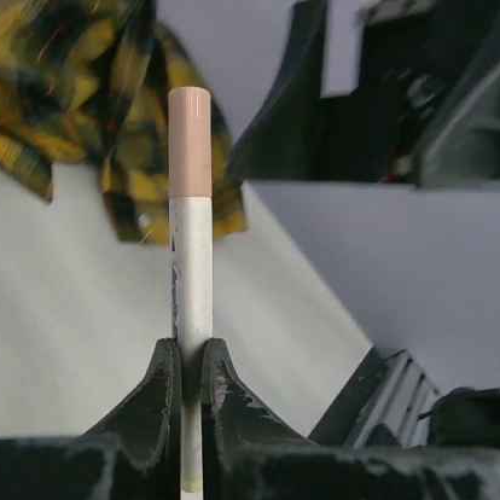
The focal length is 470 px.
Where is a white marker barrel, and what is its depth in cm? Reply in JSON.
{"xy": [187, 103], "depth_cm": 13.0}
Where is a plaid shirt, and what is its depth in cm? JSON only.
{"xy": [23, 85], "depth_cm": 36.1}
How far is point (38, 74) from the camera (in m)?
0.37
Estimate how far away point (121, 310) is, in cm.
39.2
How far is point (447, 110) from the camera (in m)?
0.16
